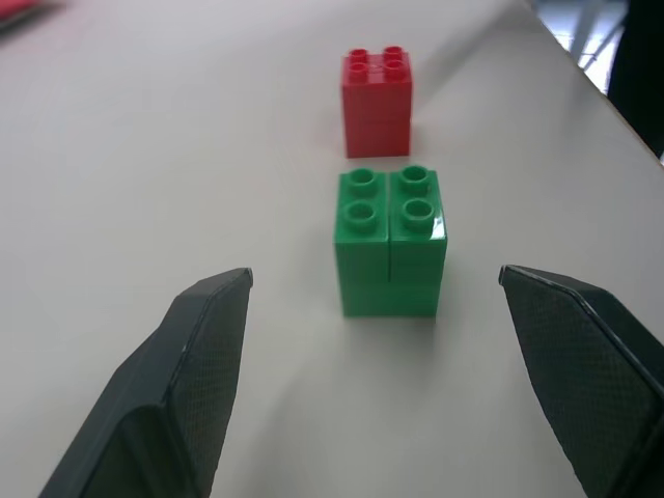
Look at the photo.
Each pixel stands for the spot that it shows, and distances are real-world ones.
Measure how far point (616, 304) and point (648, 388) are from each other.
18 millimetres
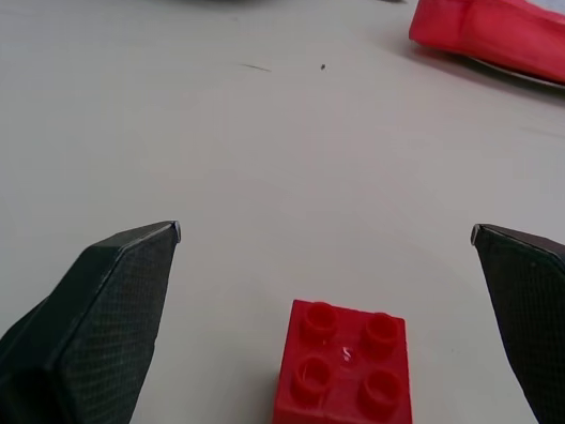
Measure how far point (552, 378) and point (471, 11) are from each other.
412 millimetres
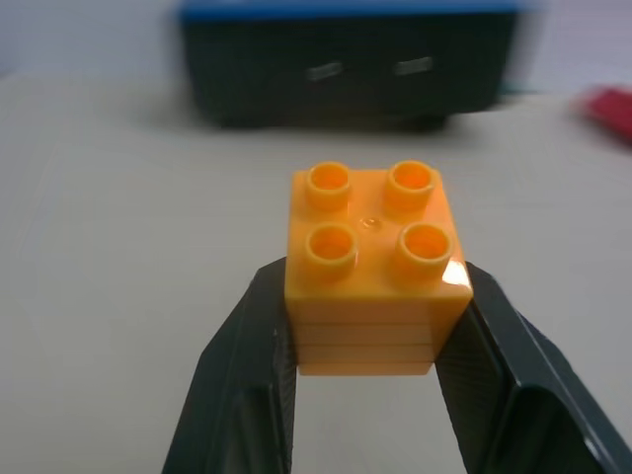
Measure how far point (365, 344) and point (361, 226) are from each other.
24 millimetres
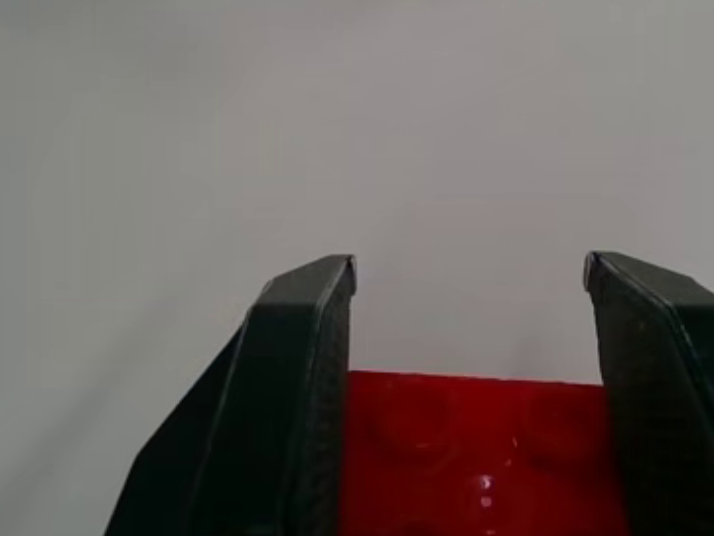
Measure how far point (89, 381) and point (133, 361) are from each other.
8 millimetres
